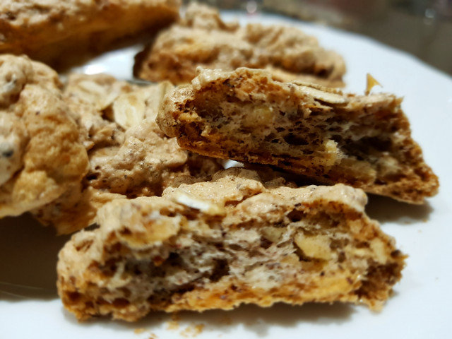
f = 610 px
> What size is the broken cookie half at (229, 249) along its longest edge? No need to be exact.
Approximately 60 mm.
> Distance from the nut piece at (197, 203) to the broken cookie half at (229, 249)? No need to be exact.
Around 10 mm.
